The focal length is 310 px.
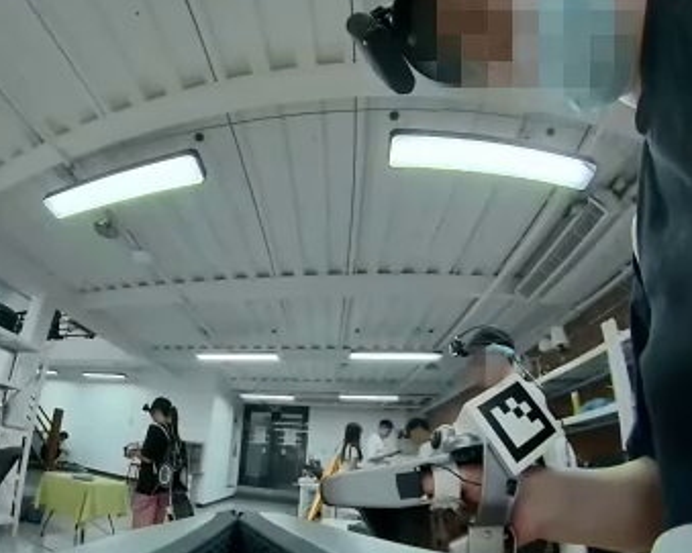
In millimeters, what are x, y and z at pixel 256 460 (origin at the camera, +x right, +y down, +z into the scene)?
(-1355, 3021, 4337)

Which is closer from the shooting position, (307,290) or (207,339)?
(307,290)

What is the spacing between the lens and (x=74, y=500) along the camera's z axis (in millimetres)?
1446

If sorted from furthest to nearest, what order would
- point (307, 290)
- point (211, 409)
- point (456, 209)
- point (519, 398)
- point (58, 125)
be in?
point (211, 409) → point (307, 290) → point (456, 209) → point (58, 125) → point (519, 398)

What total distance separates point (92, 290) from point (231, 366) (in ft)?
8.01

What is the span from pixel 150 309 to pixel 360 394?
3.53 m

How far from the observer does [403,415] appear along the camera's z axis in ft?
16.65

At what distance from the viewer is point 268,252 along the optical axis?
294.2cm

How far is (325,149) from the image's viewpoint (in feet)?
6.98

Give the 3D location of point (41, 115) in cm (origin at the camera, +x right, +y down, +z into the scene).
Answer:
(-179.3, -124.7, 137.9)

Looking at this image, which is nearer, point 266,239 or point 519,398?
point 519,398

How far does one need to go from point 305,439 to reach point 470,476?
5096mm

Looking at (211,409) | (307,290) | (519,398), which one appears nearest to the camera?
(519,398)

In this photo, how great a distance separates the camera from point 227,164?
2090 millimetres

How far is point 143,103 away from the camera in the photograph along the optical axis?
1.57 meters

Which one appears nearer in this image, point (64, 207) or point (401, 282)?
point (64, 207)

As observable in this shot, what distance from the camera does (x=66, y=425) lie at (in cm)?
357.5

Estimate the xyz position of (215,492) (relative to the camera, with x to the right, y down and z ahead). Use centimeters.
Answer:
(-193.7, 345.6, 380.5)

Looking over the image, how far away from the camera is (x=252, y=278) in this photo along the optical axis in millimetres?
3231

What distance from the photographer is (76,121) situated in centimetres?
151.4

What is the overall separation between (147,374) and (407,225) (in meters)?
4.50

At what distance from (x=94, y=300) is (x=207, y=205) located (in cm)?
226.0

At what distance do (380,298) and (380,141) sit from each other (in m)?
1.98
